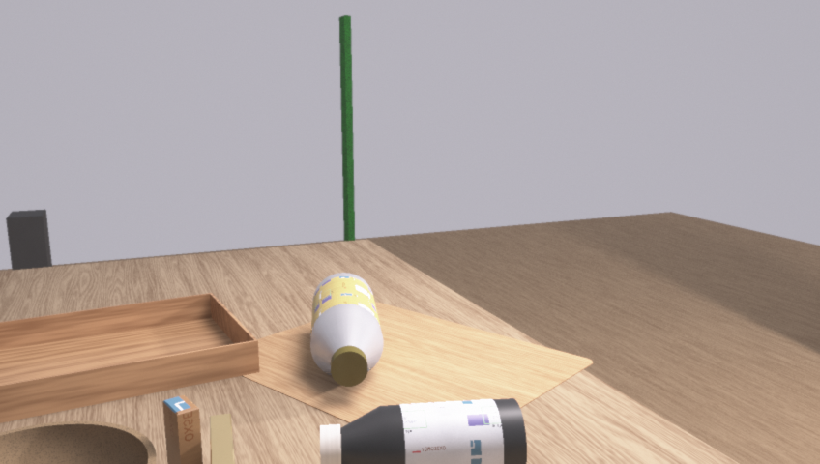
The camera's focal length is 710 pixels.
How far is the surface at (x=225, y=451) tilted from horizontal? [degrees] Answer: 0°
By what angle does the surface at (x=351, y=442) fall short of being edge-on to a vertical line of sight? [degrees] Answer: 36°
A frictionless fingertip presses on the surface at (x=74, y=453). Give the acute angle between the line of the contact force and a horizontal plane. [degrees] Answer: 34°
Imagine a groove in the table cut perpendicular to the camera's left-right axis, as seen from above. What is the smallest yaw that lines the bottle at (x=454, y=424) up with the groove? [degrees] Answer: 83°
